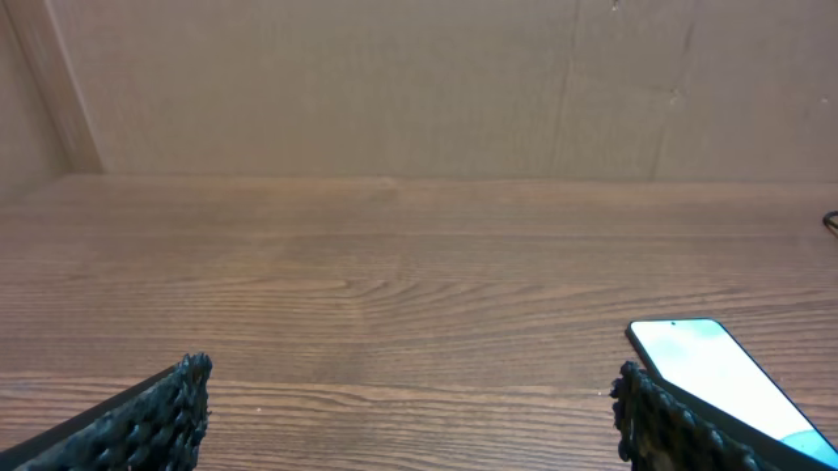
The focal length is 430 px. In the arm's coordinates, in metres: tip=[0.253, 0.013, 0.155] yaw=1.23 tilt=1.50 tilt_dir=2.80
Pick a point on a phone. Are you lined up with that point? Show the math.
Phone: pixel (690, 352)
Where the gripper would land if lowered vertically: below the image
Gap right in the image: about 0.202 m
Gap up in the image: about 0.163 m
Image right, in the arm's axes = (cos(yaw), sin(yaw)) = (cos(1.23), sin(1.23)) = (0.334, 0.942)
Image up, in the arm's axes = (-sin(yaw), cos(yaw)) = (-0.942, 0.334)
Move = gap right * image right + gap up * image up = 0.202 * (0.334, 0.942) + 0.163 * (-0.942, 0.334) = (-0.086, 0.245) m
Target = tip + move = (0.253, 0.013) + (-0.086, 0.245) = (0.167, 0.258) m
Length of the move = sqrt((-0.086)^2 + 0.245^2) = 0.260 m
Lined up (within 0.02 m)? 0.260 >= 0.02, so no
